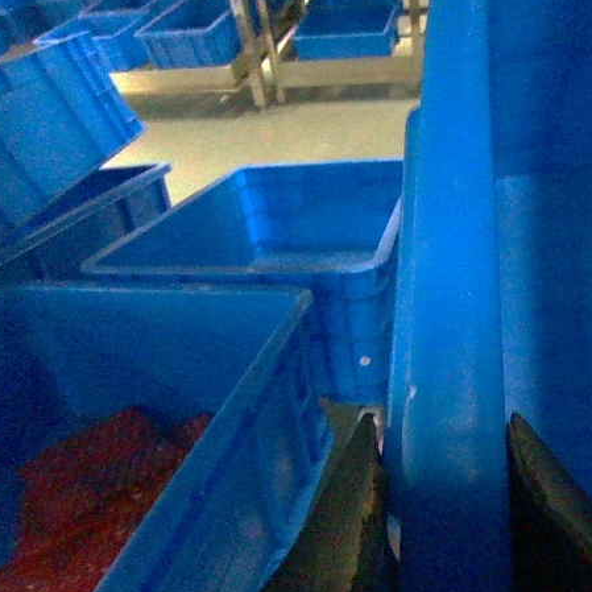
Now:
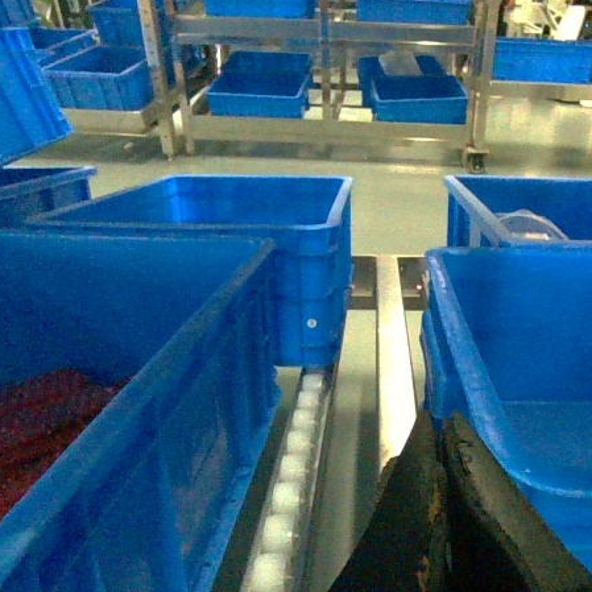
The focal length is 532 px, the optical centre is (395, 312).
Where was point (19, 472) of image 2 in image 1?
[74, 547]
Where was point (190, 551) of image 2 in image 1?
out of view
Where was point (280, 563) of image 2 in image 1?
out of view
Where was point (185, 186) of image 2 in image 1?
[253, 178]
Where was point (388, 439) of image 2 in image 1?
hidden
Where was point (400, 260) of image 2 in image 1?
hidden
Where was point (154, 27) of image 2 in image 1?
out of view
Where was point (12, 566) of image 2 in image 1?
out of view
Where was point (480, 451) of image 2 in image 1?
on the gripper
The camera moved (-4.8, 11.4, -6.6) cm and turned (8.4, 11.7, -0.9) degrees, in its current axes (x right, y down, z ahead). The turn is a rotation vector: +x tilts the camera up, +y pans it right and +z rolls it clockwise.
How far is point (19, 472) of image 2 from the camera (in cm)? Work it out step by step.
In image 1: (74, 547)
Lens distortion: small
Without the rotation = (74, 547) rotated by (-8.4, -11.7, 0.9) degrees = (-145, 694)
Shift in y = 694 - 472 = 222 px
Pixels from centre = 694 - 312 = 382 px
Depth = (focal length × move down - pixels from centre × move ahead) / shift = (532 × 11.4 - 382 × (-6.6)) / 222 = (6064.8 - (-2521.2)) / 222 = 8586 / 222 = 38.7 cm
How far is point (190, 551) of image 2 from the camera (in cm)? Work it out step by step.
In image 1: out of view, so can't triangulate
Depth ≈ 31.0 cm
